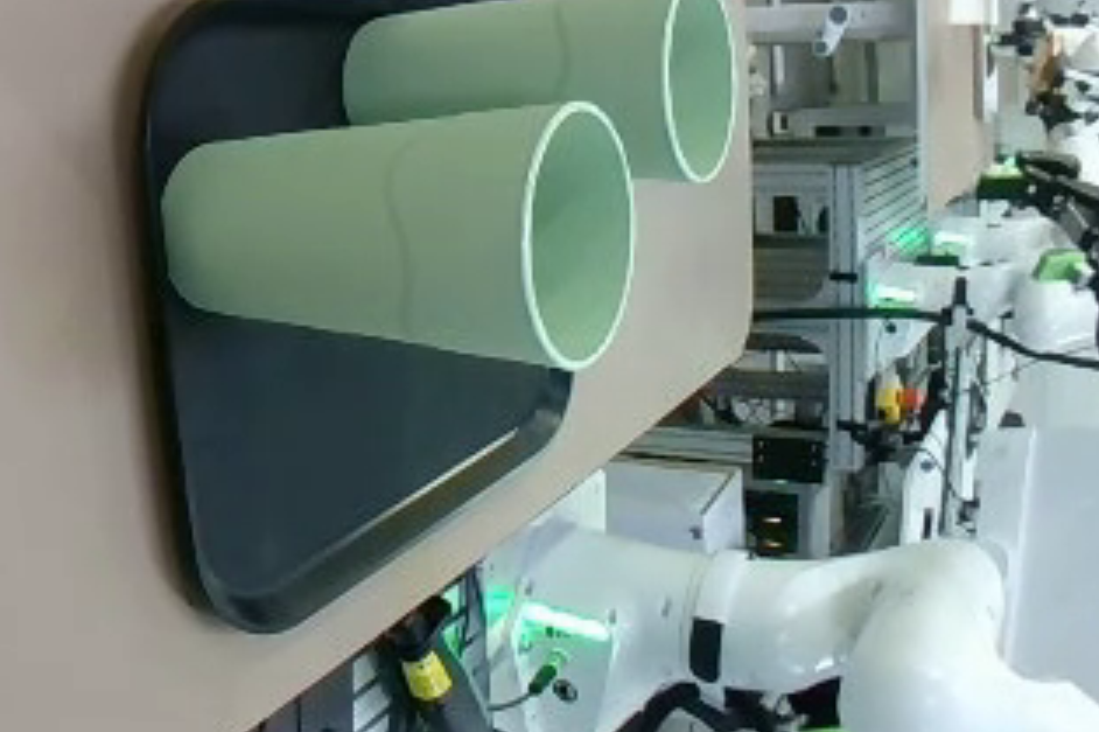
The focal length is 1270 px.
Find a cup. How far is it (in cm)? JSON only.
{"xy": [649, 54], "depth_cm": 47.0}
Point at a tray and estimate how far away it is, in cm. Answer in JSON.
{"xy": [320, 446], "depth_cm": 55.1}
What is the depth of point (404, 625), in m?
0.855
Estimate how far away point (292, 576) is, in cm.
54.1
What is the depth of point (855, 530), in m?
2.927
